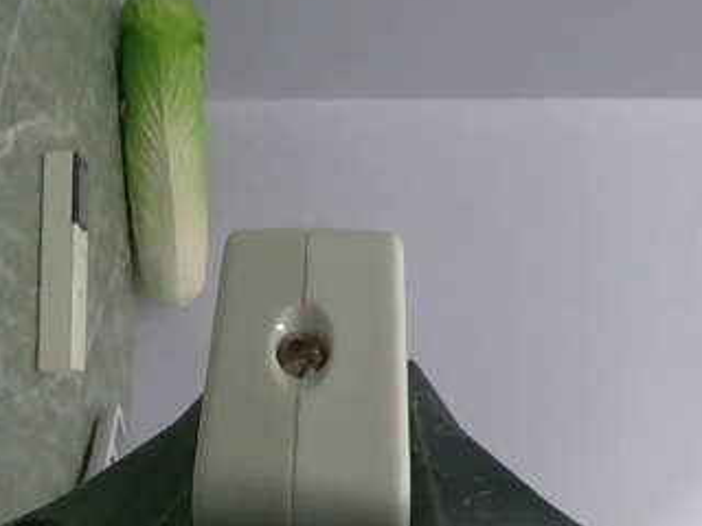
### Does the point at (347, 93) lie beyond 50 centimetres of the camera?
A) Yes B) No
A) Yes

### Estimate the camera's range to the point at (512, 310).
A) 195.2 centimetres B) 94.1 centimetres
B) 94.1 centimetres

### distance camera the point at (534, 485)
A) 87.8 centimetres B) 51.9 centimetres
A) 87.8 centimetres

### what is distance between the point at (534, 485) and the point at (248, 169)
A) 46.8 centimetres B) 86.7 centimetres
A) 46.8 centimetres

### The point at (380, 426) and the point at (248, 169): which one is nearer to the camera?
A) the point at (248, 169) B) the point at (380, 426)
B) the point at (380, 426)

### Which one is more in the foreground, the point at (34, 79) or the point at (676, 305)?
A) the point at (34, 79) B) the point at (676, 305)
A) the point at (34, 79)

